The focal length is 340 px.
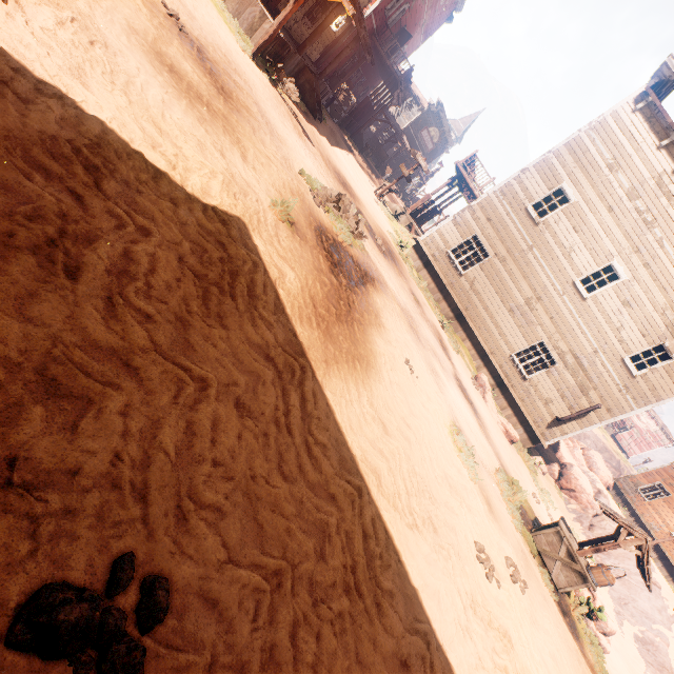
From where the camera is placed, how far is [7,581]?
4.17 feet

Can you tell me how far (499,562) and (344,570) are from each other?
4354mm

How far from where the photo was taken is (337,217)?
829 centimetres

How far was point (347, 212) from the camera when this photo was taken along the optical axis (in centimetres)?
890

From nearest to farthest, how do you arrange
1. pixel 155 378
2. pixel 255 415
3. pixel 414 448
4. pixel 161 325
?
1. pixel 155 378
2. pixel 161 325
3. pixel 255 415
4. pixel 414 448

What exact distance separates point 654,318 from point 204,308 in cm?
1862

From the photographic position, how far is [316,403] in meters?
3.60

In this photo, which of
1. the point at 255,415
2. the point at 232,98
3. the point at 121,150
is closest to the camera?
the point at 255,415

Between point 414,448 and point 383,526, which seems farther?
point 414,448

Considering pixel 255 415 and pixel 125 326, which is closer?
pixel 125 326

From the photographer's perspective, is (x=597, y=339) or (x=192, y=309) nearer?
(x=192, y=309)

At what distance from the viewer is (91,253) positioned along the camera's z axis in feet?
7.41

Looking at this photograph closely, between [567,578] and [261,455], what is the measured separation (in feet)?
31.6

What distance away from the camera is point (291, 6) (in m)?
9.70

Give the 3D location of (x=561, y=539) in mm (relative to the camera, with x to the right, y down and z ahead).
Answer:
(5614, 5062, 8414)

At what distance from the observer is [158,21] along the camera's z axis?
5590 millimetres

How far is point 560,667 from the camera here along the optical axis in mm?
5520

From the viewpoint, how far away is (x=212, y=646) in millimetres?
1707

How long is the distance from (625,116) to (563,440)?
2009 centimetres

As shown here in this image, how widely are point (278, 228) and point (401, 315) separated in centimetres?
483

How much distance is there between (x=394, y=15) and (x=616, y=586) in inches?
1300

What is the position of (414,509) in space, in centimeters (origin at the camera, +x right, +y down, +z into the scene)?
(97, 216, 423)

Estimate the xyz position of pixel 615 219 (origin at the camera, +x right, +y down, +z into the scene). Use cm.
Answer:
(1188, -501, 1438)
